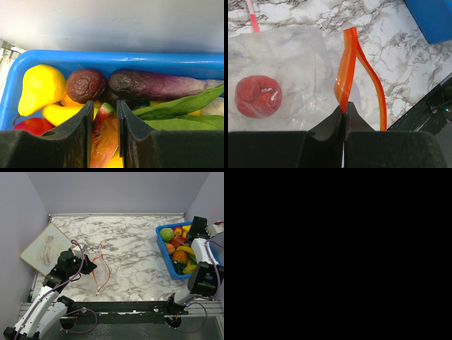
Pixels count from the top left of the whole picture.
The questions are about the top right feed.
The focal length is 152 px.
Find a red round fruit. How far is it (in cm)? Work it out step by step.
Pixel: (257, 96)
Endpoints: (258, 75), (258, 118)
Size in pixels = 118 - 75 = 43 px
Actual size ≈ 7.5 cm
Depth = focal length * actual size / size in pixels = 152 * 7.5 / 43 = 26.5 cm
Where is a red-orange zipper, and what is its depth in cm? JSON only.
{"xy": [347, 66], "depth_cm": 12.4}
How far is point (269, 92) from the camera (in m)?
0.26
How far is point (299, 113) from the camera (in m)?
0.30
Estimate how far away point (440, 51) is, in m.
0.57
